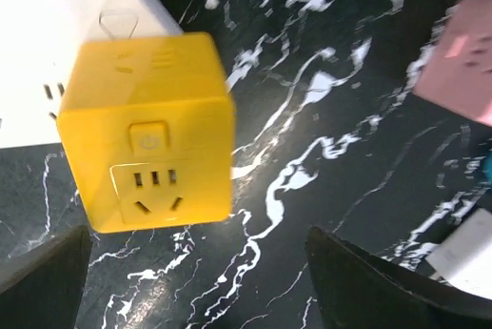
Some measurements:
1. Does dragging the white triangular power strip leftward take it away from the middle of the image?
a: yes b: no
a
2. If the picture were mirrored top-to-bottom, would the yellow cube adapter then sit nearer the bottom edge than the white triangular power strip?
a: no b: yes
a
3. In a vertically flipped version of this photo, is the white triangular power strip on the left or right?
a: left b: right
a
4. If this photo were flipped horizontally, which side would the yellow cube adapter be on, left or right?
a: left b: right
b
